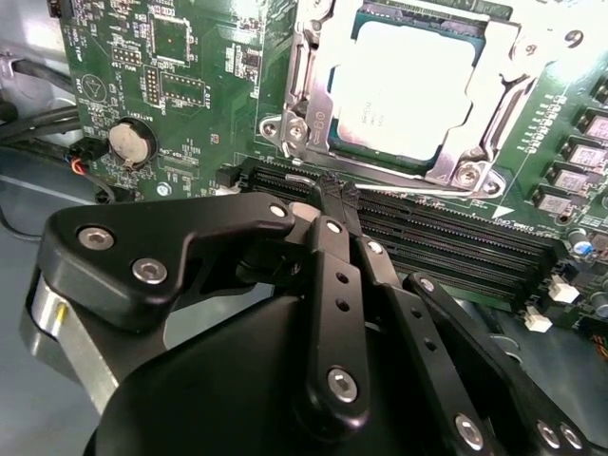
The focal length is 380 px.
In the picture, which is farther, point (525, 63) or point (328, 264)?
point (525, 63)

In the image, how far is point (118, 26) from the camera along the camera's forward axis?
5.93 inches

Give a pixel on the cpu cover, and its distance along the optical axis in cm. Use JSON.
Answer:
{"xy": [304, 105], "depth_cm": 14.6}

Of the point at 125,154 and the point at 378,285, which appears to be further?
the point at 125,154

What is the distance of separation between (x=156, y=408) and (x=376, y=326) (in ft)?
0.194

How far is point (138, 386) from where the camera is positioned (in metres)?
0.056

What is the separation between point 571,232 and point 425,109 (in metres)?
0.082

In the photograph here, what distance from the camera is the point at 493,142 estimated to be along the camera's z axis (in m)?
0.137

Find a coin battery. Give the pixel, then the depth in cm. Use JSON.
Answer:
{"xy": [125, 142], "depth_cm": 17.5}

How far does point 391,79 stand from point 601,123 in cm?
7.0

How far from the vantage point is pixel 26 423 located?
118mm

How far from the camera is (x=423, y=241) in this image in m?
0.172

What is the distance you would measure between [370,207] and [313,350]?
10.9 cm

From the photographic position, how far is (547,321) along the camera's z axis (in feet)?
0.528

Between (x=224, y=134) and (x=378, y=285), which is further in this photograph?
(x=224, y=134)

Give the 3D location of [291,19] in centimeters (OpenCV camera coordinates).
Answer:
(-0.4, -7.4, 13.4)

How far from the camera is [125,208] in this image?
0.271 ft

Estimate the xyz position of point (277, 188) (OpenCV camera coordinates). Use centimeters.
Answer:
(-1.1, -1.7, 17.0)

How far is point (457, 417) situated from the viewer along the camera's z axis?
0.067 metres
